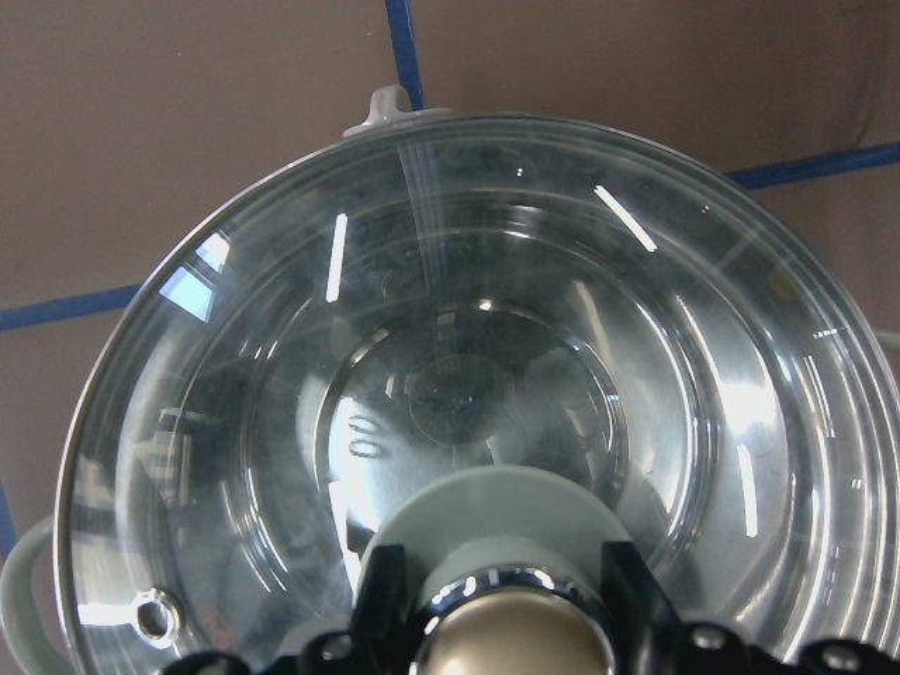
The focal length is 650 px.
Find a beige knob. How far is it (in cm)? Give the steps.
Position in the image: (512, 640)
Opposite edges: (435, 630), (598, 630)
Apparent size = 598 - 435 = 163 px
Actual size ≈ 3.3 cm
Distance = focal length · actual size / apparent size = 650 · 3.3 / 163 = 13.2 cm
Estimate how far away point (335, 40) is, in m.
0.296
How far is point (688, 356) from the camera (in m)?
0.243
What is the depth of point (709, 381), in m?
0.240
